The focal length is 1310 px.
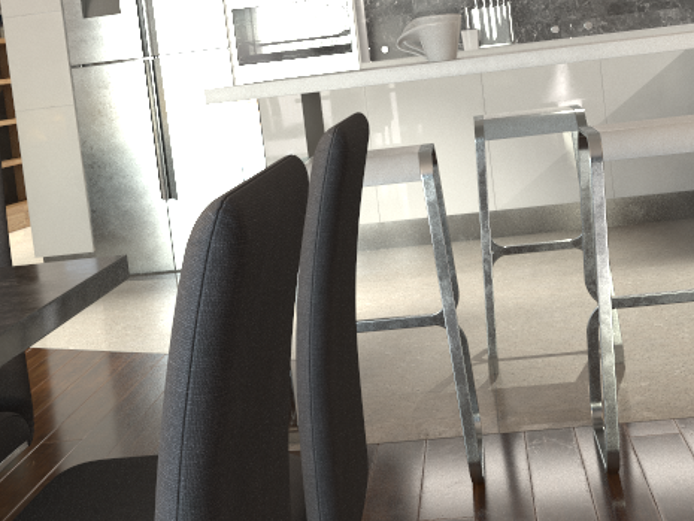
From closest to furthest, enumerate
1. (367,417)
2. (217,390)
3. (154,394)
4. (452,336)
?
(217,390) < (452,336) < (367,417) < (154,394)

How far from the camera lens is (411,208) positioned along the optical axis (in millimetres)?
6939

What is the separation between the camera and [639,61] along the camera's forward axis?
22.0ft

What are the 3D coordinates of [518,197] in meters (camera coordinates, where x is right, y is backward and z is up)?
(0.90, -6.88, 0.33)

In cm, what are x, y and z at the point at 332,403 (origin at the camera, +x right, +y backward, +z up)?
(-2, -156, -17)

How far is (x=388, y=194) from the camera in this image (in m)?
6.94

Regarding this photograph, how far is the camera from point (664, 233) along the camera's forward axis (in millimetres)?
6470

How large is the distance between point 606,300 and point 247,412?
7.36 ft

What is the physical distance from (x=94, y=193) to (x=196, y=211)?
569mm

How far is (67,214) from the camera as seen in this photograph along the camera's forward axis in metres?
7.12

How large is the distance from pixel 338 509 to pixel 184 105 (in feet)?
18.3

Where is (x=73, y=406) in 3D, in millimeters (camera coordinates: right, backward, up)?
(-906, -4390, -481)

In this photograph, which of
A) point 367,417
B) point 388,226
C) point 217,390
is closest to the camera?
point 217,390

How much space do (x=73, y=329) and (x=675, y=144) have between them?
3.44 meters

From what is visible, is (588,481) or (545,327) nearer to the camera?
(588,481)

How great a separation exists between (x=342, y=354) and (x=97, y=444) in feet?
7.95

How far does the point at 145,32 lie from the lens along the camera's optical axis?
6.96 m

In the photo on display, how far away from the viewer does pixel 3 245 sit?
247 centimetres

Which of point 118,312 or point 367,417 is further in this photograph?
point 118,312

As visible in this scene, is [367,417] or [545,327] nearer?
[367,417]

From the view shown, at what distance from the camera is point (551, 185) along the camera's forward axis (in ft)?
22.5

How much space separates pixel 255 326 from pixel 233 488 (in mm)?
109

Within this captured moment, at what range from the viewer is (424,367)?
4354mm
